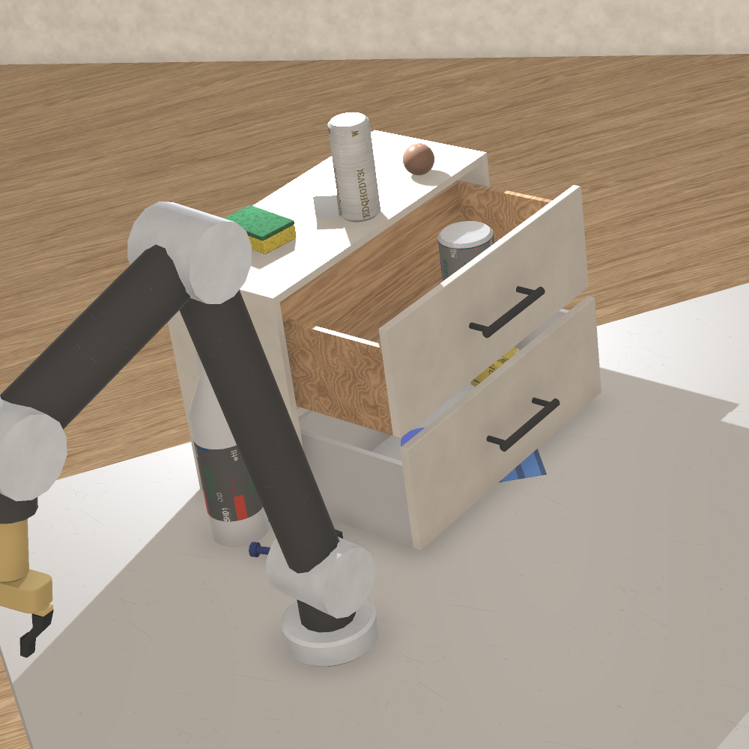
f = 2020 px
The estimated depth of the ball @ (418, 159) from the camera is 2.69 m.
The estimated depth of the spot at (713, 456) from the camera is 2.66 m.
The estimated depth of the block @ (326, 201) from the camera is 2.62 m.
